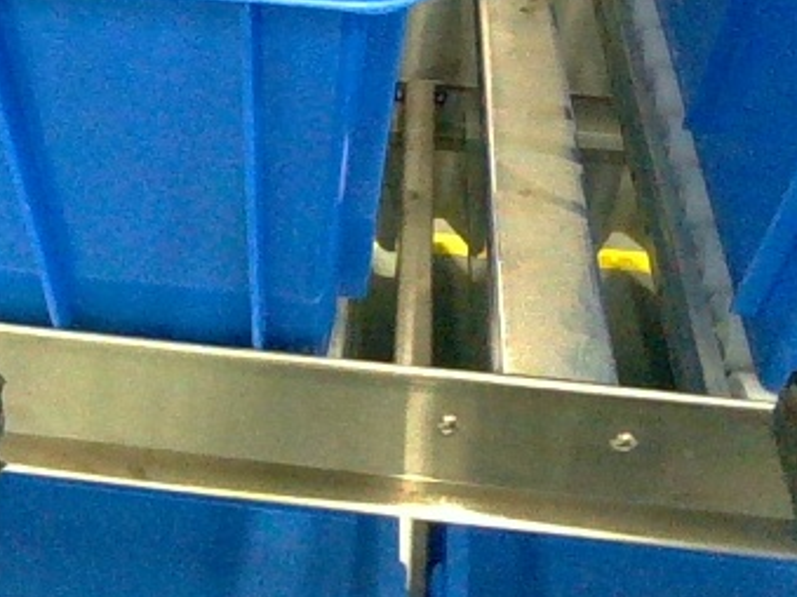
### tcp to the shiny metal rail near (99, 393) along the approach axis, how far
13.2 cm

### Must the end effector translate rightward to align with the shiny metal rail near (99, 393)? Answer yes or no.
no

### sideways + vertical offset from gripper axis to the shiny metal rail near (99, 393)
6.5 cm to the left and 12.4 cm down

